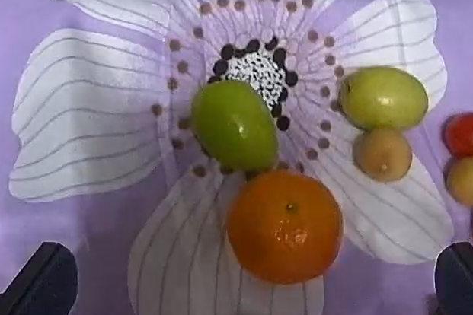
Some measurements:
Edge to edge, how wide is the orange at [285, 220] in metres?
0.044 metres.
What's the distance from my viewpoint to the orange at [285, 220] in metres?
0.166 metres.
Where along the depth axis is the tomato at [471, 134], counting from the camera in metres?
0.235 metres.
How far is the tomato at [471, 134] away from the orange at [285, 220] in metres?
0.129 metres.
